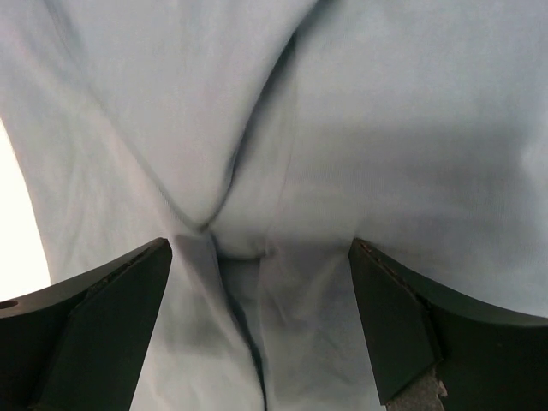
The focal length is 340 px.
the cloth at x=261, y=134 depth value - 15.5 cm
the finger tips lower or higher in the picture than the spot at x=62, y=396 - higher
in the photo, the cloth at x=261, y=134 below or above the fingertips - above
